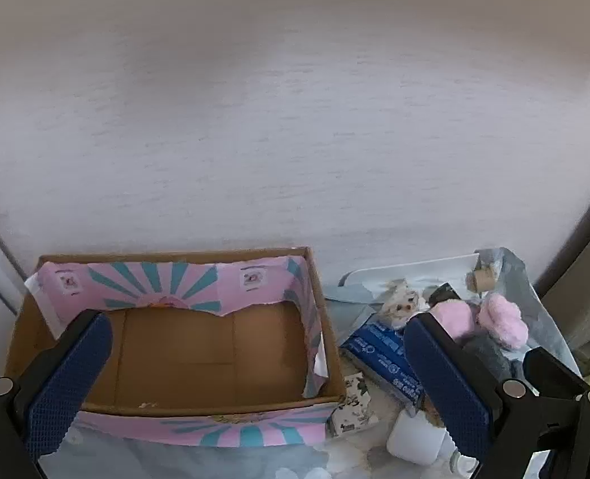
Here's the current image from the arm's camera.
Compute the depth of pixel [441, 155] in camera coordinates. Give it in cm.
Pixel [441, 155] sits about 35.2 cm away.
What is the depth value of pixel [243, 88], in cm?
Around 26.7 cm.
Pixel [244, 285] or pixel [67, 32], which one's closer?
Pixel [67, 32] is nearer.
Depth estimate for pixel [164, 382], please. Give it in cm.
35.9 cm, roughly.
